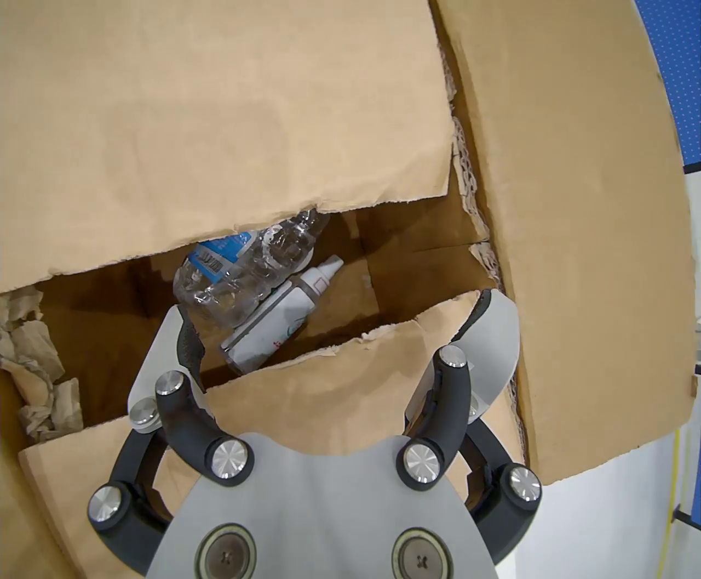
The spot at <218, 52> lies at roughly 25.0 centimeters from the camera.
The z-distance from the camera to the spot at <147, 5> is 22.6 centimeters.
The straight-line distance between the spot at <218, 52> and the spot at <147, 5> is 7.6 centimeters.
